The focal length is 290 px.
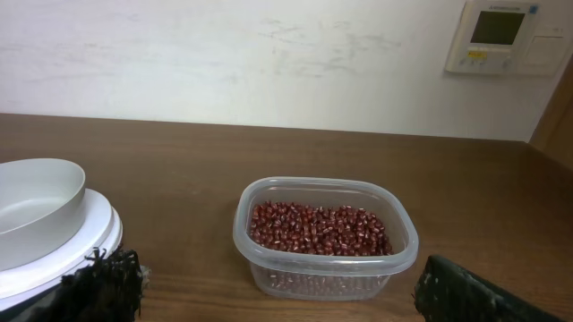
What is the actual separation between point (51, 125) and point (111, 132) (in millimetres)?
128

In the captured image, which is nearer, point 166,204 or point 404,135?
point 166,204

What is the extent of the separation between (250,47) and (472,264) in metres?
0.486

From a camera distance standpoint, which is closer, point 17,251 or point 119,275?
point 119,275

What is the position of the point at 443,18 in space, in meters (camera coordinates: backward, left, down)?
(-0.525, -0.291, -0.260)

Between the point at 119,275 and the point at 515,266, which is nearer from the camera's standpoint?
the point at 119,275

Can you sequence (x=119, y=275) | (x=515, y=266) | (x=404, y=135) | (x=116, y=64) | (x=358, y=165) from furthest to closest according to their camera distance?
(x=404, y=135) → (x=116, y=64) → (x=358, y=165) → (x=515, y=266) → (x=119, y=275)

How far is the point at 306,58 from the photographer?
1.837ft

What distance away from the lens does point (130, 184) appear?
0.416m

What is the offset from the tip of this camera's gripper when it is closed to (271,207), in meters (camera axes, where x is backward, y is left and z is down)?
(-0.212, 0.013, 0.014)

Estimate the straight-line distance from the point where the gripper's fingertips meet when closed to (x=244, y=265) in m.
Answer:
0.227

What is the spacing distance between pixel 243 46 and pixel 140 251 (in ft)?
1.320

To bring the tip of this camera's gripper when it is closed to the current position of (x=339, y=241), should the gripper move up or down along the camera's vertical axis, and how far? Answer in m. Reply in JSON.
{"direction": "down", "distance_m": 0.043}

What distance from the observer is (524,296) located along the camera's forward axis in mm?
290

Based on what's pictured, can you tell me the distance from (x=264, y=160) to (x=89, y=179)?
0.264 metres

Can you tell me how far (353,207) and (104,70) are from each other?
55.0cm

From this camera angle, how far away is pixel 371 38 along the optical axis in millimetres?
542

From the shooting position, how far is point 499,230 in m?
0.377

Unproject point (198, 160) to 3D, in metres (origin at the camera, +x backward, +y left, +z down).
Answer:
(-0.489, 0.144, 0.000)

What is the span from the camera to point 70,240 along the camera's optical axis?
0.268 metres

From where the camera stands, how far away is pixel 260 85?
0.585 meters

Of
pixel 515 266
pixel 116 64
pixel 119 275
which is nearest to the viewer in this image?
pixel 119 275

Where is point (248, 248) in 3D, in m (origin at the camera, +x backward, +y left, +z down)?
(-0.230, 0.028, 0.069)

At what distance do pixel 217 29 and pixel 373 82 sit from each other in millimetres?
319

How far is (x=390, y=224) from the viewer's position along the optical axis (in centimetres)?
29.0

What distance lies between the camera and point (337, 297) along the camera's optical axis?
265 mm

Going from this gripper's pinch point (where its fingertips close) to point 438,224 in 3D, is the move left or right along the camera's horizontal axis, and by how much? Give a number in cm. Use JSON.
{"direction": "right", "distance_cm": 20.3}
